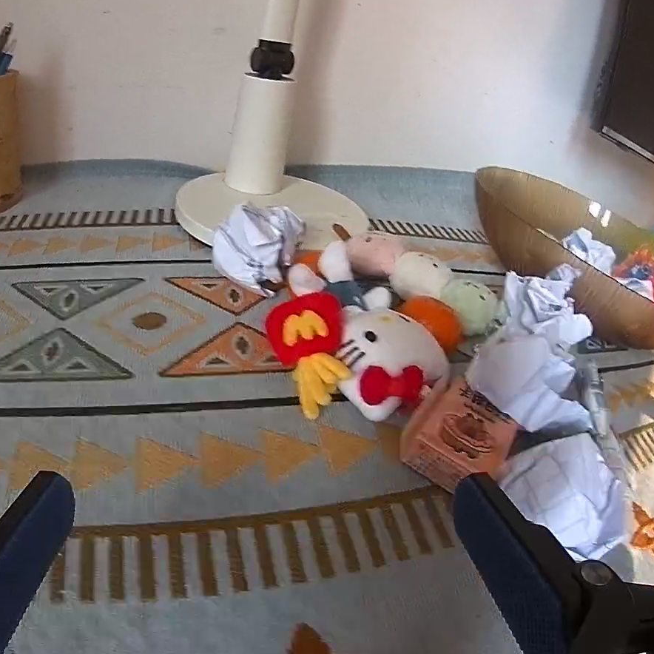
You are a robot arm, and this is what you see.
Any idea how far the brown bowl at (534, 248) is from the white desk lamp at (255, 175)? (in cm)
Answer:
22.9 centimeters
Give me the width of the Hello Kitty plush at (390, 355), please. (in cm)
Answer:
5.3 centimeters
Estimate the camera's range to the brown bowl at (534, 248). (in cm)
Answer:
27.3 centimeters
